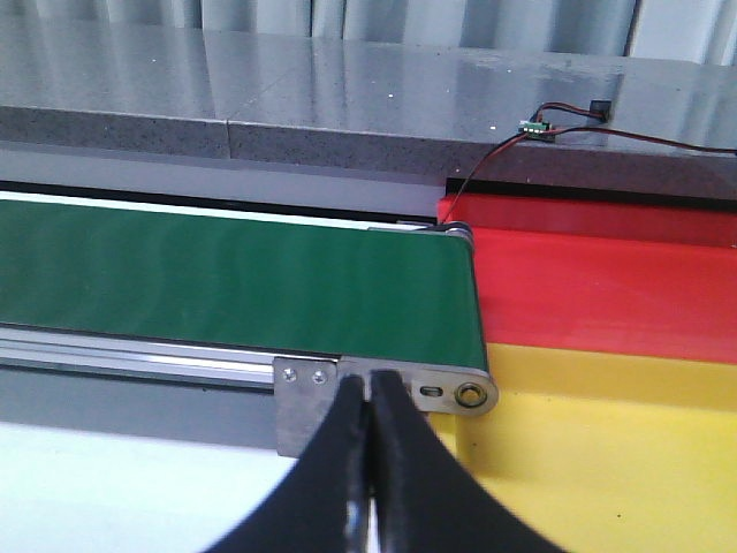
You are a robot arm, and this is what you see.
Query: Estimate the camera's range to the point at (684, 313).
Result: 18.3 inches from the camera.
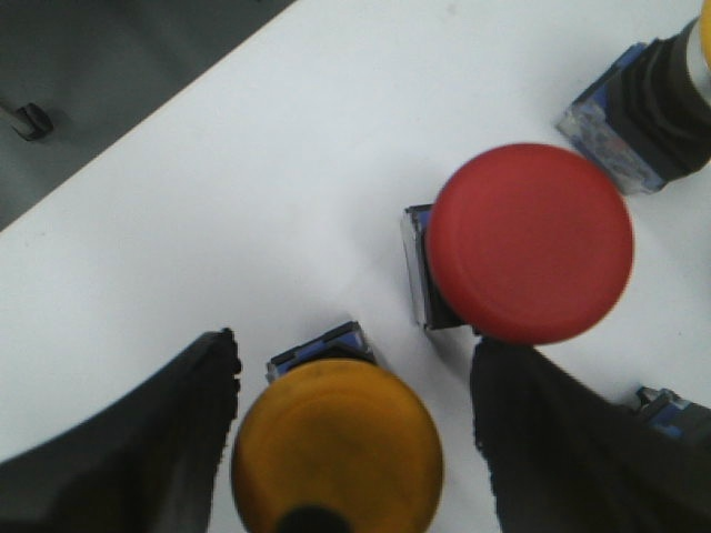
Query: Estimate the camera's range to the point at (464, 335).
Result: 6.8 inches from the camera.
